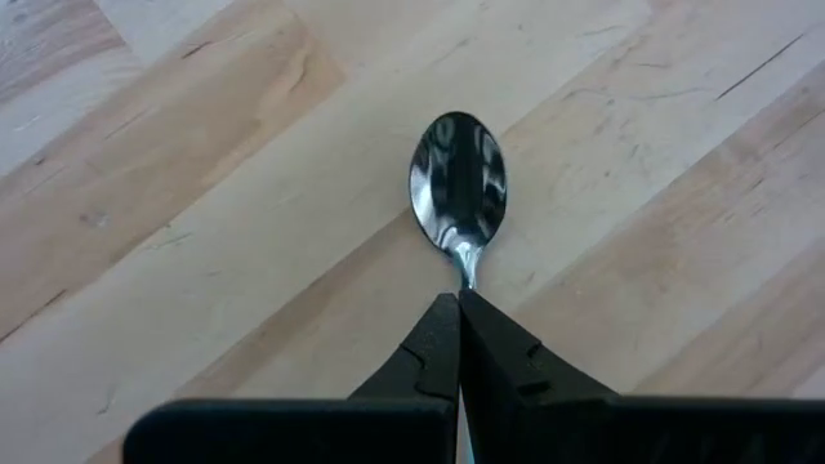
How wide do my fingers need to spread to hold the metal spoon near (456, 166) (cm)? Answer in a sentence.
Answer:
It measures about 2.8 cm.
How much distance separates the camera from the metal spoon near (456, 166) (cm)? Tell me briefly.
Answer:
Depth: 12.0 cm.
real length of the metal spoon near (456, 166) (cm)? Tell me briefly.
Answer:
About 4.5 cm, I think.
